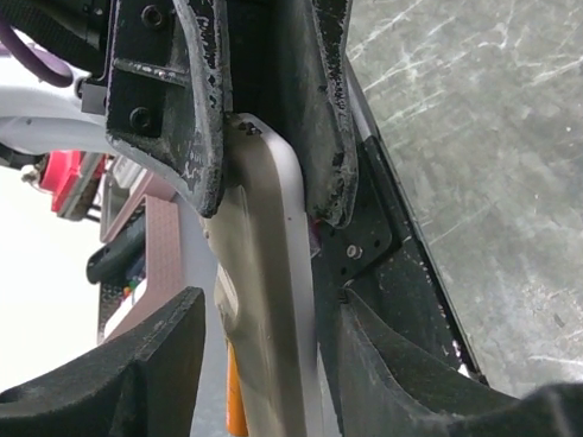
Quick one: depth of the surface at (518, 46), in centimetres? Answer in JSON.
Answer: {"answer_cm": 36.5}
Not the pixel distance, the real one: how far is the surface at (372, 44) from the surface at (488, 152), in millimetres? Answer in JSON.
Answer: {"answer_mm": 199}
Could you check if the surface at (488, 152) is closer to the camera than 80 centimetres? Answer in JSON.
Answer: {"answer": true}
